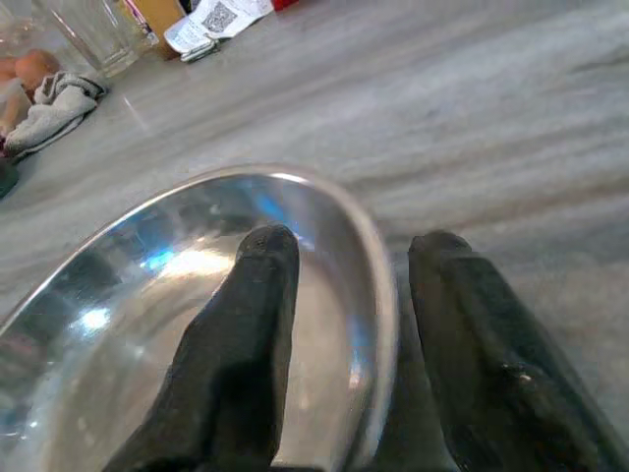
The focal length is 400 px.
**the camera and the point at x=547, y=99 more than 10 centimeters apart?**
yes

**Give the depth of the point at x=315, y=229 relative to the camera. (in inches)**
5.9 inches

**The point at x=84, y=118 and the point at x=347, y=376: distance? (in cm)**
43.3 centimeters

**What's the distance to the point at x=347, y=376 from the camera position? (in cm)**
11.7 centimeters

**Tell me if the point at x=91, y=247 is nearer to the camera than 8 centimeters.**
no

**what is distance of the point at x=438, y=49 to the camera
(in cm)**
22.6 centimeters

